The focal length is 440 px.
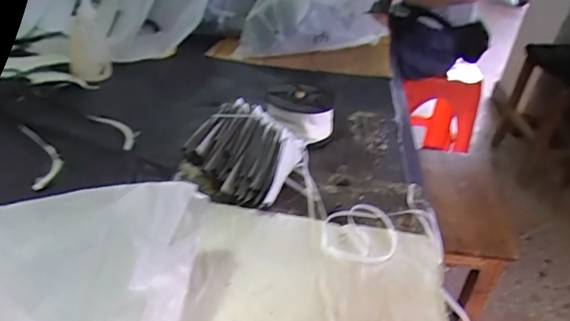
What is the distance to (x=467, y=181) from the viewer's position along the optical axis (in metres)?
1.043

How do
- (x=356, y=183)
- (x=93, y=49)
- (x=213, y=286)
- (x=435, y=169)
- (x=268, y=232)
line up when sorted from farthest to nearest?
(x=435, y=169) > (x=93, y=49) > (x=356, y=183) > (x=268, y=232) > (x=213, y=286)

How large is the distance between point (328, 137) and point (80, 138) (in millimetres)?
334

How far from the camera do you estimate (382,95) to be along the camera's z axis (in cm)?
90.4

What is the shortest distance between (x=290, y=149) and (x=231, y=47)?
50.2 cm

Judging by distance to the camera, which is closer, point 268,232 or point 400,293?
point 400,293

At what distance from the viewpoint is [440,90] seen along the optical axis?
1443 millimetres

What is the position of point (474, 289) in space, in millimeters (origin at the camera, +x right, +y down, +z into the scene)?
(369, 252, 862)

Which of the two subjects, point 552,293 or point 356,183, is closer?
point 356,183

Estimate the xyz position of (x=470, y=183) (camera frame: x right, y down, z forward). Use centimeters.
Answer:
(43.7, 5.3, 104.4)

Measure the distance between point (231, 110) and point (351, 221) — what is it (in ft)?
0.608

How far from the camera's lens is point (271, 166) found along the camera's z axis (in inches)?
17.77

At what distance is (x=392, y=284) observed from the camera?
1.337ft

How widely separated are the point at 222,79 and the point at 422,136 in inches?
56.58

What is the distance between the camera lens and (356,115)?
0.682m

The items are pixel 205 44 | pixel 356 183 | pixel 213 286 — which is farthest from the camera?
pixel 205 44

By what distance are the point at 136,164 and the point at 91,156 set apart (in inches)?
2.72

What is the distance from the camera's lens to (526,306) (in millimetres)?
1368

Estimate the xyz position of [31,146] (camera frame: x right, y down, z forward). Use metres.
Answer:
(-0.330, -0.019, 0.576)

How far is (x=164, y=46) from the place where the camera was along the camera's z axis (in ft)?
2.777

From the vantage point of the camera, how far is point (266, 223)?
0.459 meters

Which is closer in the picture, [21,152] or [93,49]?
[21,152]

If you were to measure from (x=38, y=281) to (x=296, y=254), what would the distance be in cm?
22.9
